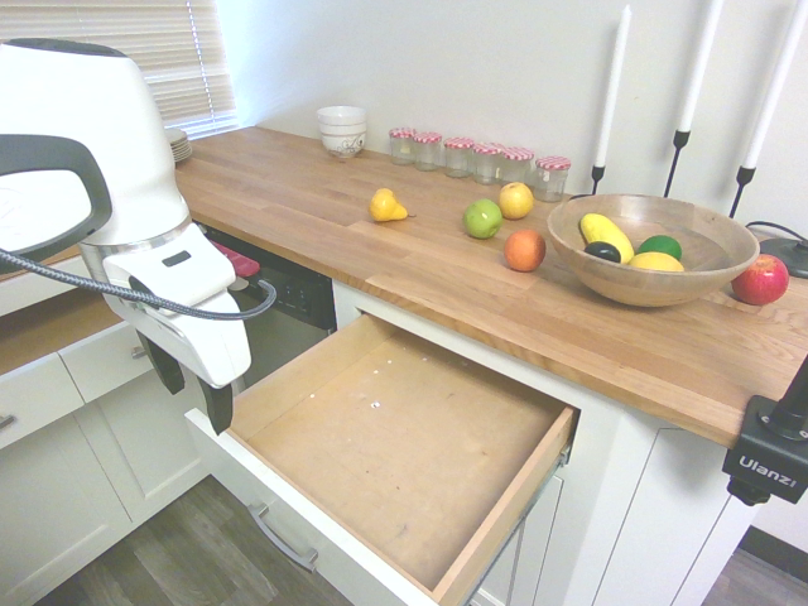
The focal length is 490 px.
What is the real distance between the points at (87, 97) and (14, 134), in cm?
4.9
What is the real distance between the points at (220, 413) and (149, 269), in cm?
17.5
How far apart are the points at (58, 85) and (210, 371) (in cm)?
22.2
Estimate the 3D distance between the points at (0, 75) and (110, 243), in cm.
12.0
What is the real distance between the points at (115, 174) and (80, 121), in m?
0.039
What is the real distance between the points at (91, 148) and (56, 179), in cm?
3.7
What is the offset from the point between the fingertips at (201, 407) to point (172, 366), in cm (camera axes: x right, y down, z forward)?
-3.2, -4.4, 0.1
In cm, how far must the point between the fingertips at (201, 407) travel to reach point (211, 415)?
5.6
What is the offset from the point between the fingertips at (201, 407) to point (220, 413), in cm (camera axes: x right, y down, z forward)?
3.7, -0.3, -4.5
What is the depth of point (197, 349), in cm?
38.9
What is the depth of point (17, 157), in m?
0.291
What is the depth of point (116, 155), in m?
0.343
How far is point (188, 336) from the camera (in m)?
0.383
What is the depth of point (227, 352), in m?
0.408
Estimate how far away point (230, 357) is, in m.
0.411
